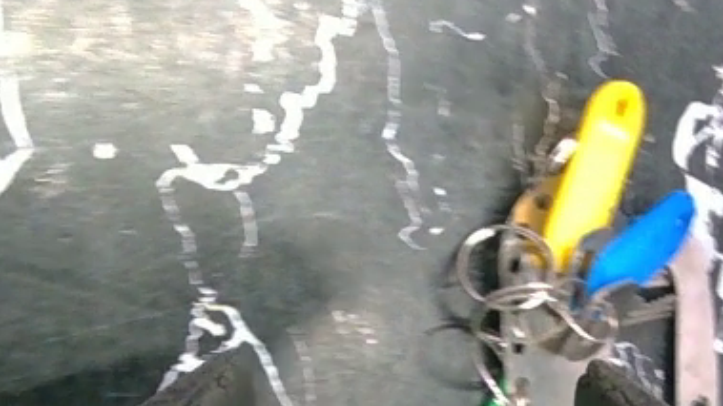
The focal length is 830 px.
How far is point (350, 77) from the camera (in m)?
0.18
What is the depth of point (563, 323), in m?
0.21
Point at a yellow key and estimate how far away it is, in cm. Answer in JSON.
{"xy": [615, 111], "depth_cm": 19.8}
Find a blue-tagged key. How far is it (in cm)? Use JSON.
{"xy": [643, 248], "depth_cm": 20.3}
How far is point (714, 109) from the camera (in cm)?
24.0
